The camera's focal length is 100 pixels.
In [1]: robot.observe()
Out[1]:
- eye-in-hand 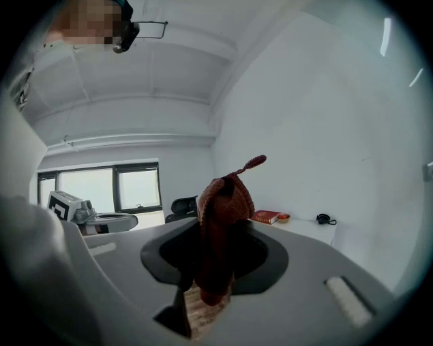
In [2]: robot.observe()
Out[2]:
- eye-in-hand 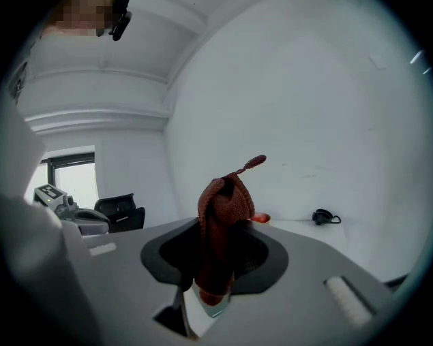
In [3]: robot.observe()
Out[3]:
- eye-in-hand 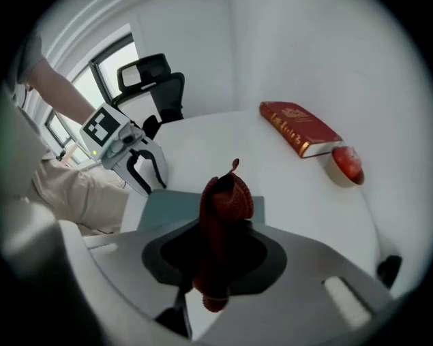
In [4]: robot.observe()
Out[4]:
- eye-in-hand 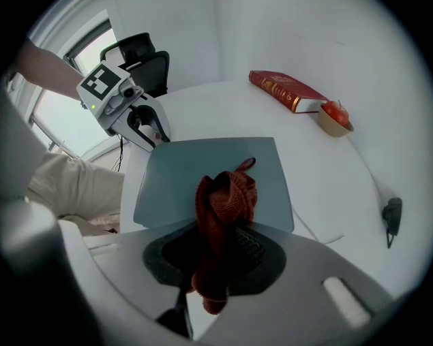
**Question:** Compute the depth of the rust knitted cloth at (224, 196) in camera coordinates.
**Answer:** Roughly 9.3 centimetres.

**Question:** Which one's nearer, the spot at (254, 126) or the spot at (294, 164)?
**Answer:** The spot at (294, 164).

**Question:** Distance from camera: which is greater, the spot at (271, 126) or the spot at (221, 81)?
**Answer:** The spot at (221, 81).

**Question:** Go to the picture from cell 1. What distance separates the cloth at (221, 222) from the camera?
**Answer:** Roughly 8.9 centimetres.

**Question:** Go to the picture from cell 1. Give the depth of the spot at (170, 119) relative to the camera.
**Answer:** Roughly 167.2 centimetres.

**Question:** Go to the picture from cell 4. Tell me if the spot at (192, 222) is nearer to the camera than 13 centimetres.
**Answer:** Yes.

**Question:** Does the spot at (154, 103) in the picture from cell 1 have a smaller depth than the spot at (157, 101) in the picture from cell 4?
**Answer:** No.

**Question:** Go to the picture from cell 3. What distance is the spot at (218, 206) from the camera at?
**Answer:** Roughly 8.9 centimetres.

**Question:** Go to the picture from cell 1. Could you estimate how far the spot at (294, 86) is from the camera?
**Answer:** Roughly 52.2 centimetres.

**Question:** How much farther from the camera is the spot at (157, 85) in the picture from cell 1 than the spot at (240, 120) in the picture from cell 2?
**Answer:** 90.5 centimetres.

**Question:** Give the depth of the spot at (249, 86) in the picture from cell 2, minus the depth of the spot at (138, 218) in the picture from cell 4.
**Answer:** 35.6 centimetres.

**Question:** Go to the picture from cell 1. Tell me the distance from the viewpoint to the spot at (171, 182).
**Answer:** Roughly 173.1 centimetres.

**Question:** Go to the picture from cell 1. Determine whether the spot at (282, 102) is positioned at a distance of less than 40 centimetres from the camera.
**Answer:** No.

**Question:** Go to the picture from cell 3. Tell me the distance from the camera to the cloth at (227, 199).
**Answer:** Roughly 9.0 centimetres.

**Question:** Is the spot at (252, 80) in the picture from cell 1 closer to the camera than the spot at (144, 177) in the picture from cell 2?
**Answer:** Yes.

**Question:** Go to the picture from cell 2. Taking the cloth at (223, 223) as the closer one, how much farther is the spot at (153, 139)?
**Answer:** Roughly 132.8 centimetres.

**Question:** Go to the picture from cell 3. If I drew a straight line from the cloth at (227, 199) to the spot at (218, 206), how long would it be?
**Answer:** Roughly 0.9 centimetres.

